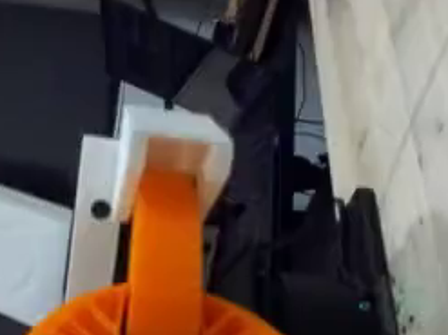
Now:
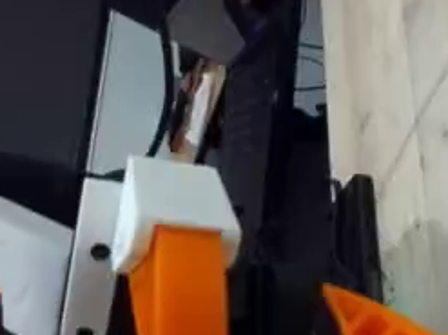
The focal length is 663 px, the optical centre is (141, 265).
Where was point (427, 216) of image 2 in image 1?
[429, 209]
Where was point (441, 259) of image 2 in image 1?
[446, 245]
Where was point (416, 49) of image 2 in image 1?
[405, 61]
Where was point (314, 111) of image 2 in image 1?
[316, 159]
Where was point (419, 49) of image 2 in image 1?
[408, 60]
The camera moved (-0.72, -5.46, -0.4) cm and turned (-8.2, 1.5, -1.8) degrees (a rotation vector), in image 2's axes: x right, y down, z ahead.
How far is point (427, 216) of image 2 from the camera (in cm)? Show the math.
Match in image 1: (429, 209)
Lens distortion: small
With the camera's turn undone = (429, 209) rotated by (8.2, -1.5, 1.8) degrees = (418, 122)
Parallax in y = 122 - 216 = -94 px
Pixels from centre = 122 - 265 = -143 px
Depth = (focal length · move down - pixels from centre · move ahead) / parallax = (663 · (-5.46) - (-143) · (-0.4)) / (-94) = (-3619.98 - 57.2) / (-94) = -3677.18 / (-94) = 39.1 cm
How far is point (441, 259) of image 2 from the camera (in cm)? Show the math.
Match in image 1: (446, 245)
Lens distortion: small
With the camera's turn undone = (446, 245) rotated by (8.2, -1.5, 1.8) degrees = (431, 159)
Parallax in y = 159 - 259 = -100 px
Pixels from centre = 159 - 265 = -106 px
Depth = (focal length · move down - pixels from centre · move ahead) / parallax = (663 · (-5.46) - (-106) · (-0.4)) / (-100) = (-3619.98 - 42.4) / (-100) = -3662.38 / (-100) = 36.6 cm
